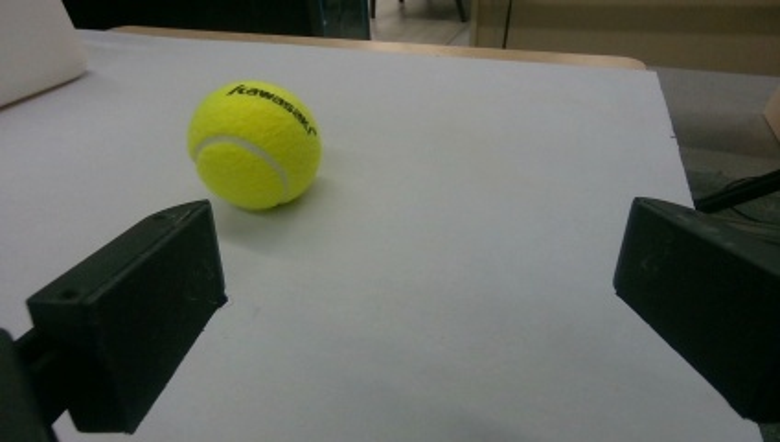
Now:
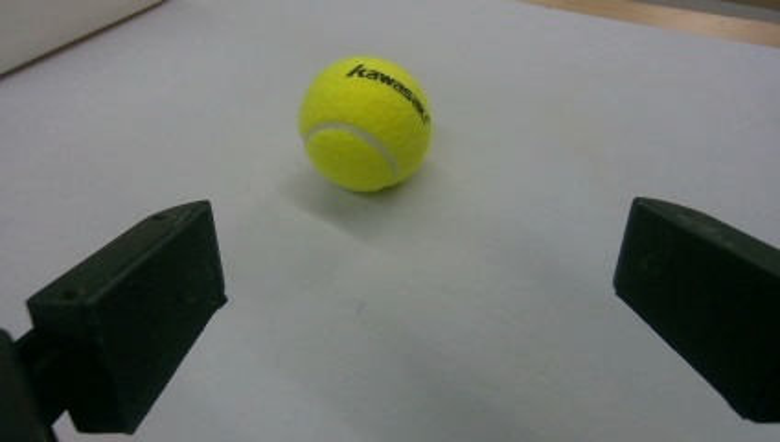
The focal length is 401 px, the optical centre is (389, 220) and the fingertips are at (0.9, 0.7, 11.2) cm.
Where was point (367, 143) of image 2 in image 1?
[250, 152]
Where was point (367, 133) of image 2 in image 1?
[249, 142]
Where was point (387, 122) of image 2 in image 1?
[268, 130]
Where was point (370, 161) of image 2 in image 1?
[257, 169]
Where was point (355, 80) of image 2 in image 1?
[235, 97]
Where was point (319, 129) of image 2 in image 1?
[204, 145]
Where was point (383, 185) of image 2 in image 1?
[278, 200]
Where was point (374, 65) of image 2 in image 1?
[254, 84]
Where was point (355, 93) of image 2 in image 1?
[235, 107]
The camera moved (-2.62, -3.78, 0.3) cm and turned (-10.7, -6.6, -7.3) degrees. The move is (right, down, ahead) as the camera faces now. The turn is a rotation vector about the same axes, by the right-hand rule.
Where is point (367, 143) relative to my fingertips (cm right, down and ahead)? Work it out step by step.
Same point in image 1: (250, 152)
Lens distortion: small
Without the rotation = (250, 152) rotated by (10.7, 6.6, 7.3) degrees = (309, 60)
Shift in y = 60 - 143 = -83 px
Pixels from centre = 60 - 220 = -160 px
Depth = (focal length * move down - pixels from centre * move ahead) / shift = (401 * (-3.78) - (-160) * 0.3) / (-83) = (-1515.78 - (-48)) / (-83) = -1467.78 / (-83) = 17.7 cm
Right of the camera = (x - centre x) * depth / focal length = (367 - 389) * 17.7 / 401 = -1.0 cm
Down from the camera = (y - centre y) * depth / focal length = (143 - 220) * 17.7 / 401 = -3.4 cm
From the fingertips = (right, down, depth) - fingertips = (-1.0, -3.4, 17.7) - (0.9, 0.7, 11.2) = (-1.9, -4.1, 6.5) cm
Between the fingers? no
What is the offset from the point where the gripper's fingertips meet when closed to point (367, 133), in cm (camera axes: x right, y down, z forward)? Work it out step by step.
Same point in image 1: (249, 142)
Lens distortion: small
Without the rotation = (249, 142) rotated by (10.7, 6.6, 7.3) degrees = (308, 49)
Shift in y = 49 - 133 = -84 px
Pixels from centre = 49 - 220 = -171 px
Depth = (focal length * move down - pixels from centre * move ahead) / shift = (401 * (-3.78) - (-171) * 0.3) / (-84) = (-1515.78 - (-51.3)) / (-84) = -1464.48 / (-84) = 17.4 cm
Right of the camera = (x - centre x) * depth / focal length = (367 - 389) * 17.4 / 401 = -1.0 cm
Down from the camera = (y - centre y) * depth / focal length = (133 - 220) * 17.4 / 401 = -3.8 cm
From the fingertips = (right, down, depth) - fingertips = (-1.0, -3.8, 17.4) - (0.9, 0.7, 11.2) = (-1.9, -4.5, 6.2) cm
Between the fingers? no
